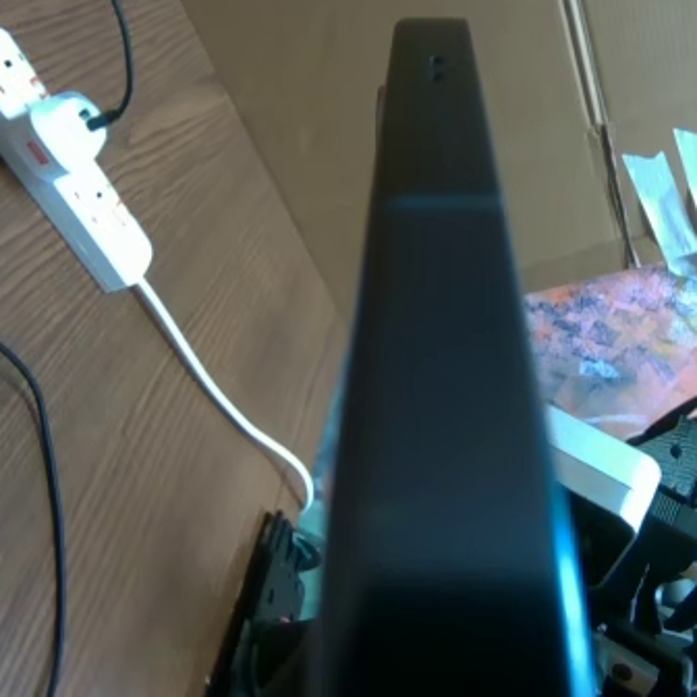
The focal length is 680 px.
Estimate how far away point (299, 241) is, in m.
0.962
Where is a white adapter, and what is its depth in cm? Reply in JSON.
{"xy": [30, 119], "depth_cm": 45.6}
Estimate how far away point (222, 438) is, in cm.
66.2
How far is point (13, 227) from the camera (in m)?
0.480
